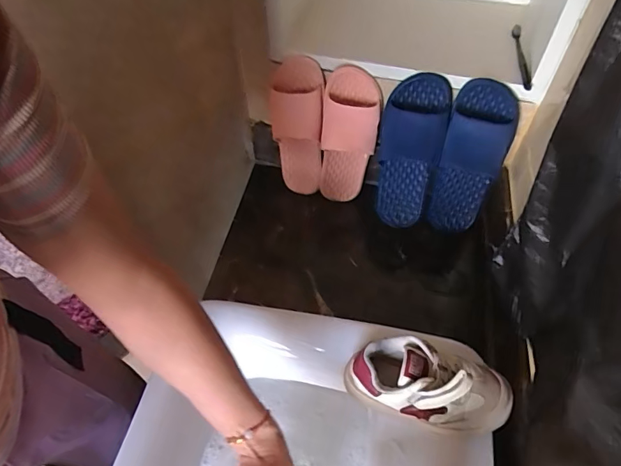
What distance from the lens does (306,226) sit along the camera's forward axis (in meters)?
0.849

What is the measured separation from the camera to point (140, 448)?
21.66 inches

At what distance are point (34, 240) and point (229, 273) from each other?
0.479m

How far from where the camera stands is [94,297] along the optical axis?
38.0cm

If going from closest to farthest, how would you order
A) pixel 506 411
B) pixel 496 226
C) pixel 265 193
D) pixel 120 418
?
pixel 506 411 → pixel 120 418 → pixel 496 226 → pixel 265 193

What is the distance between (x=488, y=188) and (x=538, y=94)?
174mm

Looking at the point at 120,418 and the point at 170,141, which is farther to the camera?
the point at 170,141

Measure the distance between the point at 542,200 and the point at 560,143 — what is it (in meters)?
0.069

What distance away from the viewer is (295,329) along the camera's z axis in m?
0.640

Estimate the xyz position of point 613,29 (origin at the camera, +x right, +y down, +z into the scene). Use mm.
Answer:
(230, -155, 332)

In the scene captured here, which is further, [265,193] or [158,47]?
[265,193]

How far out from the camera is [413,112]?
71.1 cm

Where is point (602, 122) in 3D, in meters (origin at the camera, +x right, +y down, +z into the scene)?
(0.245, -0.093, 0.368)

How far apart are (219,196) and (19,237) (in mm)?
665

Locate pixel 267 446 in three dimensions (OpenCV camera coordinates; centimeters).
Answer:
(-4.5, 22.5, 46.2)

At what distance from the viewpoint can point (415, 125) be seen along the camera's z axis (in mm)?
727

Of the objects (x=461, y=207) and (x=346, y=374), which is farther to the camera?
(x=461, y=207)

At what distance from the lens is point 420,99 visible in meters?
0.729

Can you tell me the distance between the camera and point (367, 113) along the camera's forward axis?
74.9 cm

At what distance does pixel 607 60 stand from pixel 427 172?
1.431ft

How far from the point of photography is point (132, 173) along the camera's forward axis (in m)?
0.781

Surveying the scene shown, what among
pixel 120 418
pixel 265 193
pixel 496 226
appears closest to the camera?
pixel 120 418

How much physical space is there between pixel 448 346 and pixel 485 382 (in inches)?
3.04
